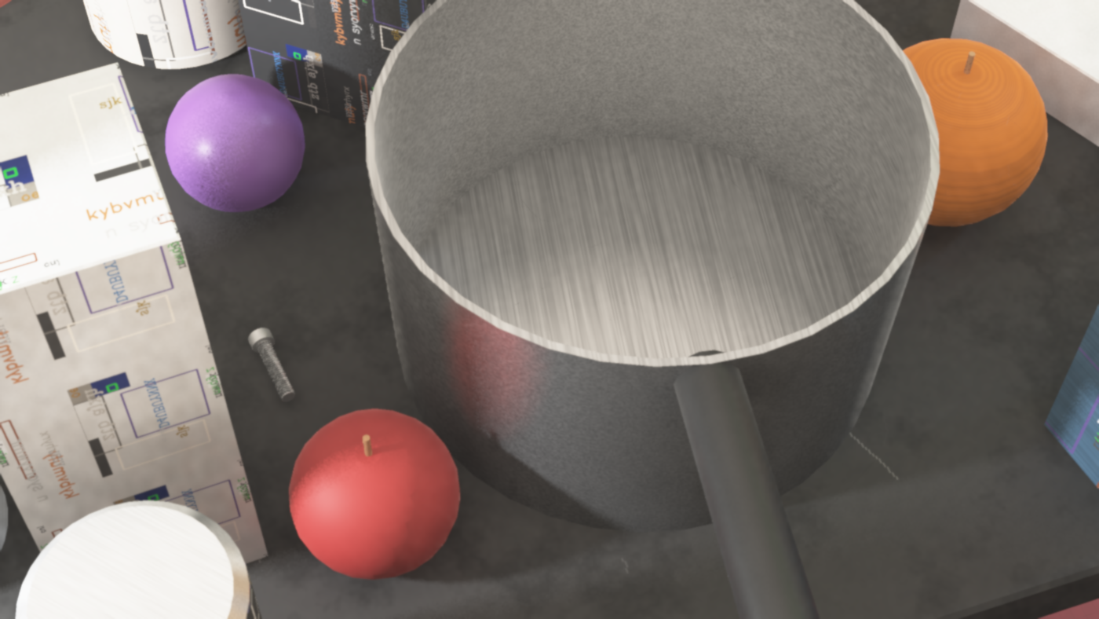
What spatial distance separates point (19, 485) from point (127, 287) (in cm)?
9.3

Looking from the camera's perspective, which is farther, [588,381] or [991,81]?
[991,81]

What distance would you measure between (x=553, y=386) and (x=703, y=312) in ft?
0.469

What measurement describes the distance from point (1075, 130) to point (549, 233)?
23.8 cm

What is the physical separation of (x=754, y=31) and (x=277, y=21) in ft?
0.653

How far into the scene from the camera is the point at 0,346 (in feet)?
1.576

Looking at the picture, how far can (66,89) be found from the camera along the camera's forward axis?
50.6 centimetres

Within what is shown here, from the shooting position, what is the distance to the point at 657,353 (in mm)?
677

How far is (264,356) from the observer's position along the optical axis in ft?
2.206

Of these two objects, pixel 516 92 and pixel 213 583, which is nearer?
pixel 213 583

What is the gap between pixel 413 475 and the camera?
0.589 m

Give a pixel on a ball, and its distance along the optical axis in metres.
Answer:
(235, 143), 0.679 metres

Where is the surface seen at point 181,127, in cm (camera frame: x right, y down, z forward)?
(-14.7, -7.3, 68.5)

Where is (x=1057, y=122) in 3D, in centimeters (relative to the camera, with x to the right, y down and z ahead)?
(22.4, -8.2, 75.4)

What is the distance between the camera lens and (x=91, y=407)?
518 mm

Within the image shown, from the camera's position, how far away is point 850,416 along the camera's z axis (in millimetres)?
642

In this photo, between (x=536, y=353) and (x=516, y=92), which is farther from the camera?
(x=516, y=92)

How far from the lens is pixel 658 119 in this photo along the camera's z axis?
2.405 ft
